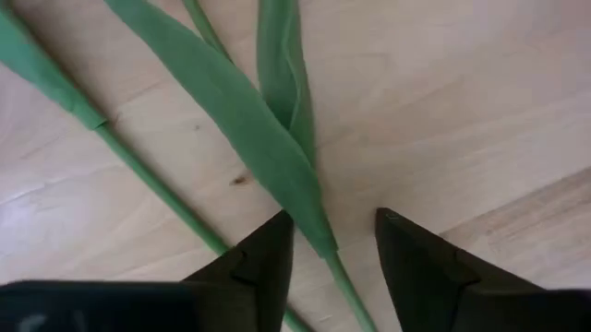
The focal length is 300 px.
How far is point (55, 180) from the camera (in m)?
0.111
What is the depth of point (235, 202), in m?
0.109
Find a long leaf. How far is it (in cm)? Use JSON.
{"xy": [214, 82], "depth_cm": 9.1}
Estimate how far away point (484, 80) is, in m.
0.102
